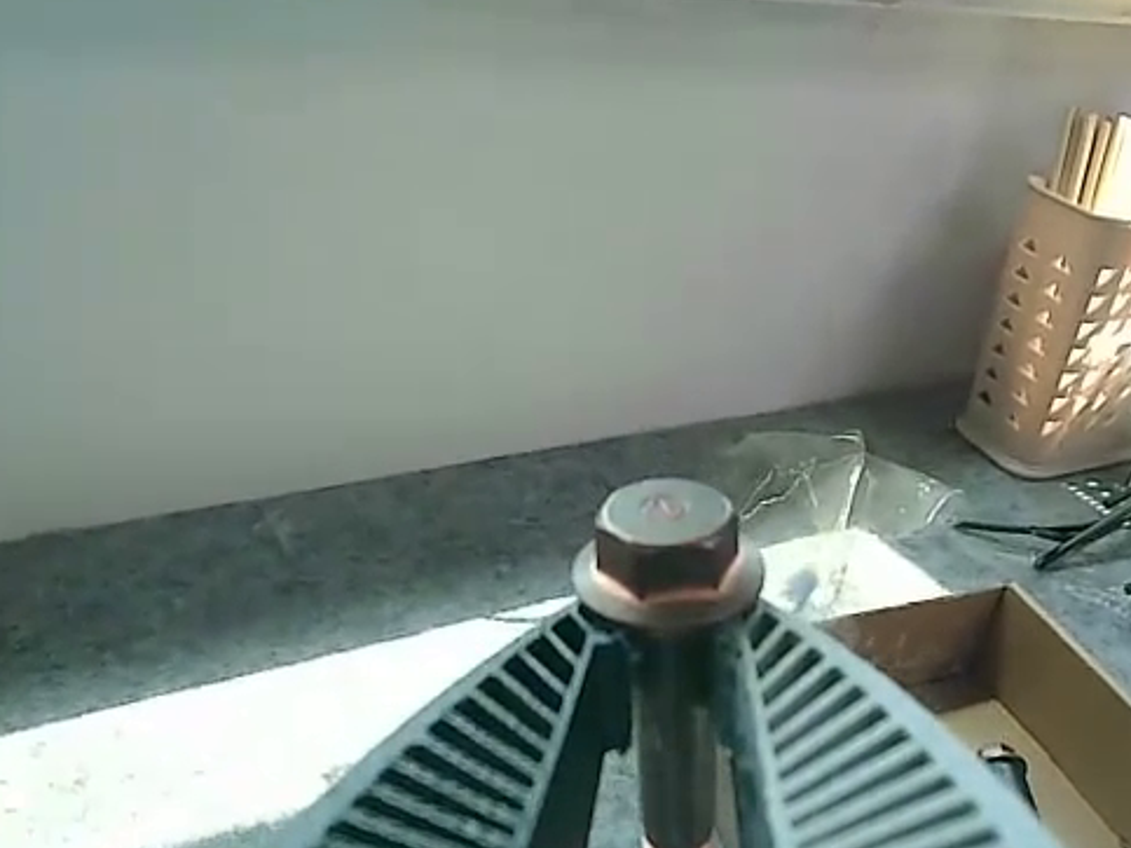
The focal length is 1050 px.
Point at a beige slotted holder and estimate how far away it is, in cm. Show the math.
Location: (1085, 282)
Opposite edges: (1035, 477), (1116, 218)
Apparent size = sqrt((1116 - 1035)^2 + (477 - 218)^2) = 271 px
Real size ≈ 15.5 cm
Distance = focal length * real size / apparent size = 1050 * 15.5 / 271 = 60.1 cm
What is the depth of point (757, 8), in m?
0.499
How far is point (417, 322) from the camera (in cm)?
50.3
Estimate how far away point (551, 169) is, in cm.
49.4
